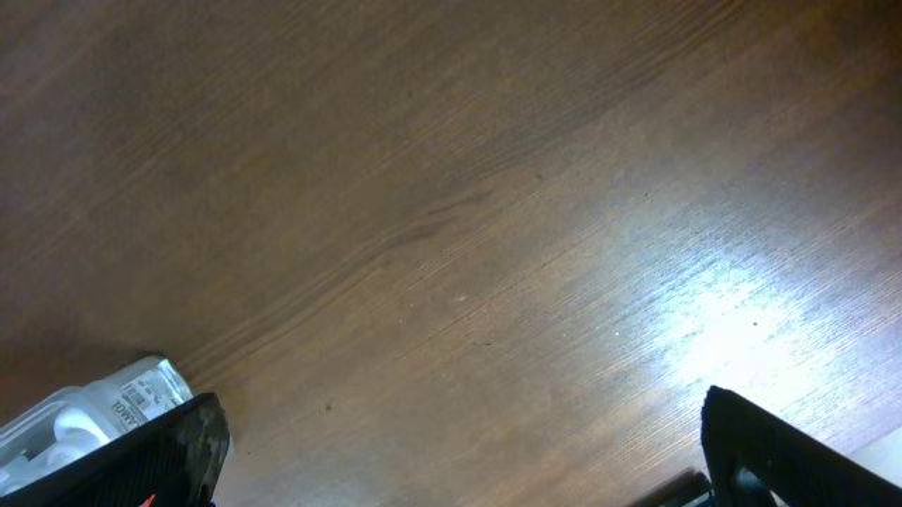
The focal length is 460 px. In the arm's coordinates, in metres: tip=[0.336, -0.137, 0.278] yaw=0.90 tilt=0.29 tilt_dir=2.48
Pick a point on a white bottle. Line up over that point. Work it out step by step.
White bottle: at (89, 414)
Spot straight below the gripper: (450, 244)
Gap right in the picture ≈ -0.240 m
Gap up in the picture ≈ -0.104 m
Picture right, in the arm's axes = (cos(yaw), sin(yaw)) = (cos(0.90), sin(0.90)) = (0.622, 0.783)
Picture up, in the arm's axes = (-sin(yaw), cos(yaw)) = (-0.783, 0.622)
Move = gap right × picture right + gap up × picture up = -0.240 × (0.622, 0.783) + (-0.104) × (-0.783, 0.622) = (-0.068, -0.253) m
Target = tip + move = (0.336, -0.137) + (-0.068, -0.253) = (0.268, -0.390) m
Length of the move = √((-0.068)² + (-0.253)²) = 0.262 m
Lined up to begin with (within 0.02 m)? 0.262 ≥ 0.02, so no
